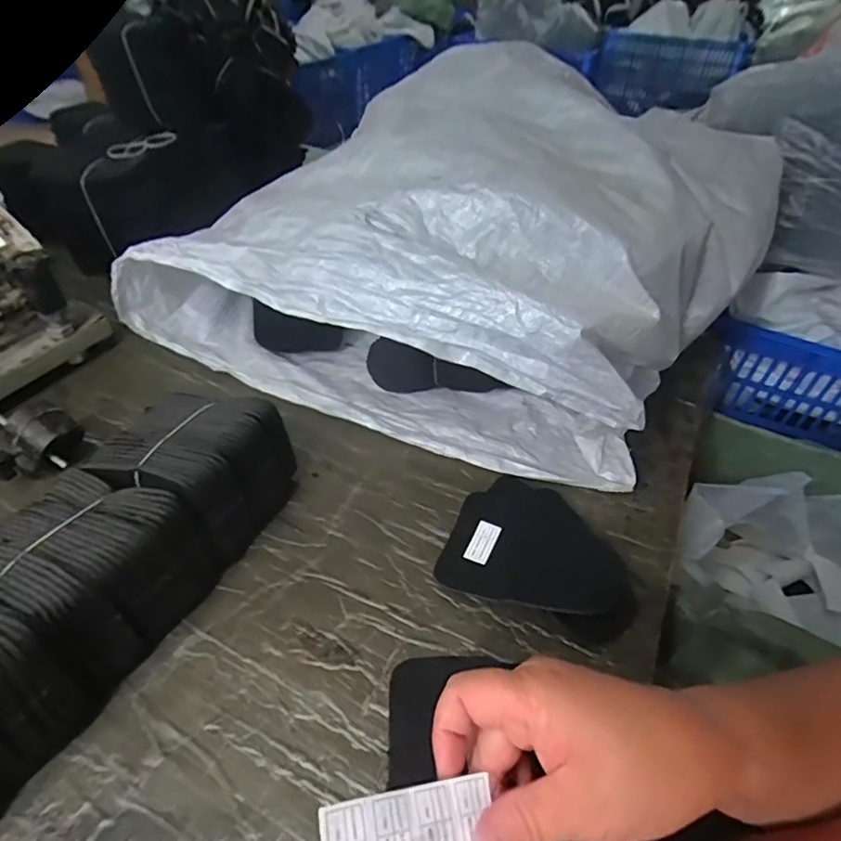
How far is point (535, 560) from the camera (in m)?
0.470
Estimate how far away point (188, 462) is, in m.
0.448
